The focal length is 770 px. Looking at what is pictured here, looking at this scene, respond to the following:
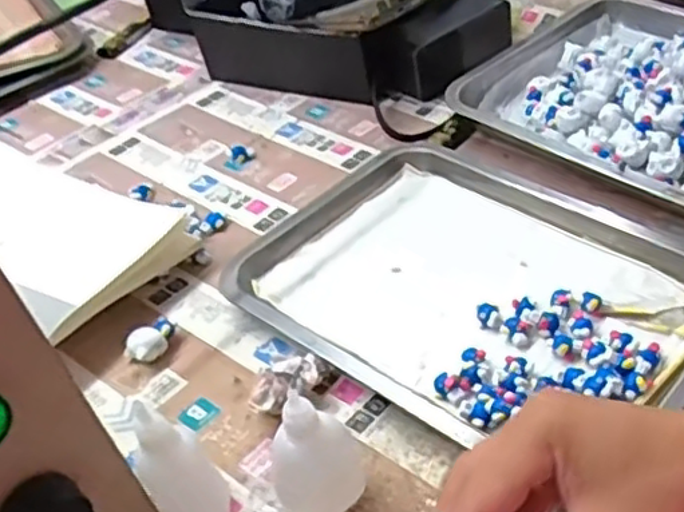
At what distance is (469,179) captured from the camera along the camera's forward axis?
600 millimetres

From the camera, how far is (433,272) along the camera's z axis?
0.542m

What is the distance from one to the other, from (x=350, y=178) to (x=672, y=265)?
0.266 m

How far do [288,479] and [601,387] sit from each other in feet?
0.578

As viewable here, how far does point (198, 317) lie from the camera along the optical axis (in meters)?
0.553

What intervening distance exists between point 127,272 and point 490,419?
0.923 feet

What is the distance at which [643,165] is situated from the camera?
542 millimetres

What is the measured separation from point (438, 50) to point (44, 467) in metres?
0.482

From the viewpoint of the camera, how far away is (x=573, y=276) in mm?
503

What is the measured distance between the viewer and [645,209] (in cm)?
55.2

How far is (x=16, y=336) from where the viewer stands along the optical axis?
1.051 feet

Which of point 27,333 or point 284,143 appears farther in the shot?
point 284,143

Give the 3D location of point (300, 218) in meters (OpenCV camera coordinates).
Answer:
(-0.029, -0.028, 0.613)

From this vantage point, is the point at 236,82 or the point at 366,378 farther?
the point at 236,82

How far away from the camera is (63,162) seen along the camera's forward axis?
2.453 ft

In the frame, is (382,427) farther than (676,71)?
No

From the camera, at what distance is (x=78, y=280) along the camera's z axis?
1.792ft

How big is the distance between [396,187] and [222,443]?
0.255 metres

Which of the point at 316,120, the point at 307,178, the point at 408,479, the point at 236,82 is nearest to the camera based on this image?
the point at 408,479

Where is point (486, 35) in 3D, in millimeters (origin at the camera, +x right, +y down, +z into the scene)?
(137, -207, 719)

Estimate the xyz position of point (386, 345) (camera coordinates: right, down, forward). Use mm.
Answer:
(29, 57, 492)

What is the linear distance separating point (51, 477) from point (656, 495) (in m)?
0.252

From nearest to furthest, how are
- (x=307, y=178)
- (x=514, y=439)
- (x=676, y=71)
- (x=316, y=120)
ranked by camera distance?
(x=514, y=439), (x=676, y=71), (x=307, y=178), (x=316, y=120)
